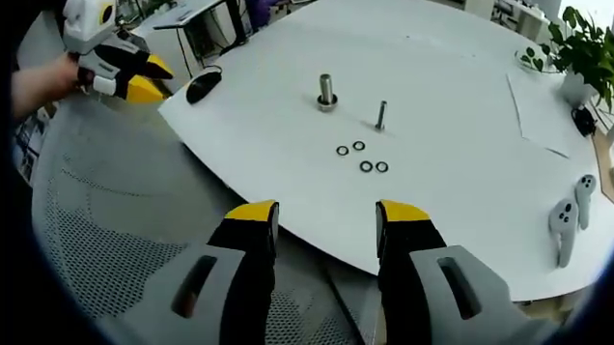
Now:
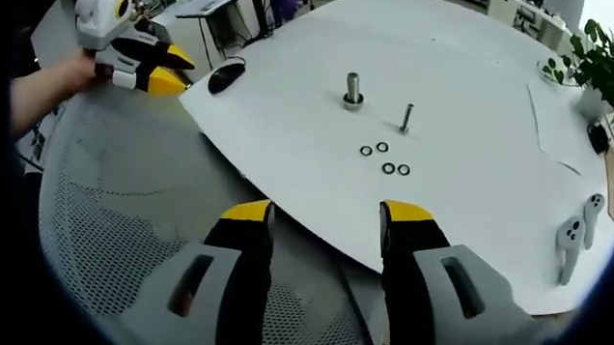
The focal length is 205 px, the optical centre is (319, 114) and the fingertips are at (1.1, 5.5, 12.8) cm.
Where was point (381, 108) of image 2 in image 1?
[356, 108]
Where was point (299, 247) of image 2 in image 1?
[283, 251]
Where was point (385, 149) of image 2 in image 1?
[362, 147]
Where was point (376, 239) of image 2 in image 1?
[372, 240]
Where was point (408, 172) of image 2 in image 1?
[386, 169]
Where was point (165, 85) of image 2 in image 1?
[144, 93]
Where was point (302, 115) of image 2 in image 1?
[278, 120]
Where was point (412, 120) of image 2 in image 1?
[387, 117]
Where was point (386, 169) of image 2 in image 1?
[364, 167]
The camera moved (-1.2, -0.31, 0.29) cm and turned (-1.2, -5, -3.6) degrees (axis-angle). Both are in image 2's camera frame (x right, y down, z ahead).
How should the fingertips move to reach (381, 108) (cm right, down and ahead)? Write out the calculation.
Same point in image 1: (356, 108)
Lens distortion: small
Corrected for the turn = (356, 108) rotated by (1.2, 5, 3.6) degrees = (375, 106)
Parallax in x = 375 - 381 = -6 px, too small to triangulate
Depth: about 35.9 cm
Right of the camera: about 11.2 cm
Down from the camera: about -1.1 cm
From the fingertips = (right, down, depth) - fingertips = (11.2, -1.1, 35.9) - (1.1, 5.5, 12.8) = (10.1, -6.6, 23.1) cm
Between the fingers? no
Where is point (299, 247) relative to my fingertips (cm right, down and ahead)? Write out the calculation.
Same point in image 1: (283, 251)
Lens distortion: too large to triangulate
Depth: about 21.7 cm
Right of the camera: about -2.5 cm
Down from the camera: about 16.7 cm
From the fingertips = (right, down, depth) - fingertips = (-2.5, 16.7, 21.7) - (1.1, 5.5, 12.8) = (-3.6, 11.2, 8.9) cm
Between the fingers? no
